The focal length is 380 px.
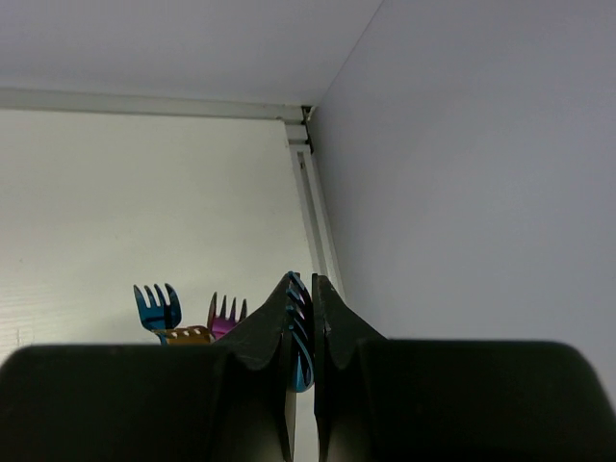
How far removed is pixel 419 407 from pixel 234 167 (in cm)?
41.6

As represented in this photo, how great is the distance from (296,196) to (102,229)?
20.7cm

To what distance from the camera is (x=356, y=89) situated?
422mm

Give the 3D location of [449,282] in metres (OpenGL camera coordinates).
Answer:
(0.123, -0.045, -0.319)

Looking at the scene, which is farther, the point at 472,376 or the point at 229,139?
the point at 229,139

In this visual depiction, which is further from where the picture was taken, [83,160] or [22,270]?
[83,160]

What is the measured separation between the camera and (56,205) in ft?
1.150

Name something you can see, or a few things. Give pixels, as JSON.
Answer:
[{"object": "blue fork", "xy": [302, 339]}]

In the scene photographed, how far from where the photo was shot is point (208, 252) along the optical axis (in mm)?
388

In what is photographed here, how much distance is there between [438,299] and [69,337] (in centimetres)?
32.0

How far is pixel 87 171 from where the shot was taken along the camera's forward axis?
1.213ft

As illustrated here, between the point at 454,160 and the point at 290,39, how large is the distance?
21.6 cm

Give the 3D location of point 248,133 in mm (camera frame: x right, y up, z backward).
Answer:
(-66, 114, -450)

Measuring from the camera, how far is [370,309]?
426 millimetres

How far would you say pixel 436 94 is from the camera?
31.6 cm

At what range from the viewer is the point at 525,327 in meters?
0.260

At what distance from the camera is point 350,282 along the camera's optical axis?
459mm

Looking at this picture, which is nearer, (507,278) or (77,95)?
(507,278)
